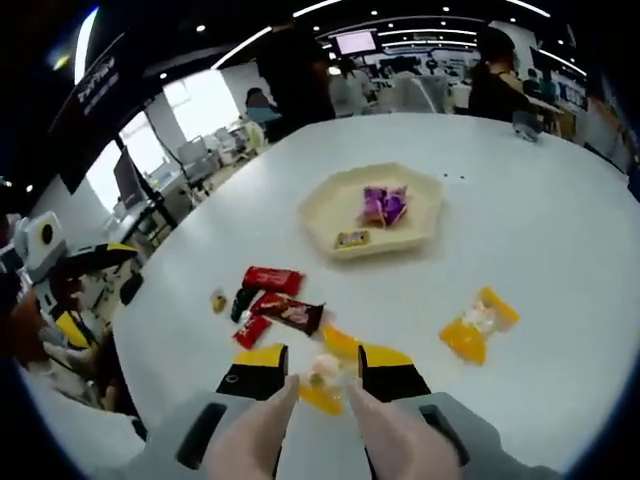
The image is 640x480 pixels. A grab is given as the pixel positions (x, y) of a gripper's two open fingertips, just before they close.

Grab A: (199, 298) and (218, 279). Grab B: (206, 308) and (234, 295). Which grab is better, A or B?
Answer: B

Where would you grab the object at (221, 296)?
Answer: [[208, 311], [228, 288]]

